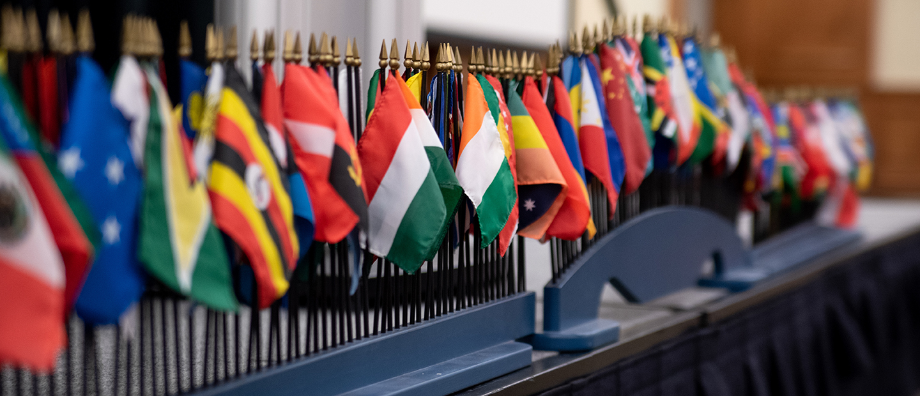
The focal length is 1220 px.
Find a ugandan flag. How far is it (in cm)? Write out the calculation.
Pixel: (252, 192)
Edge pixels: (228, 69), (276, 299)
Span in pixels = sqrt((276 - 228)^2 + (299 - 69)^2) = 235 px
Physical span: about 15.5 cm
Distance from the camera = focal length * physical span / span in pixels = 1220 * 15.5 / 235 = 80.5 cm
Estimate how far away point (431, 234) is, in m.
0.936
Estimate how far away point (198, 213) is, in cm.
77.3
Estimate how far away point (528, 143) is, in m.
1.065
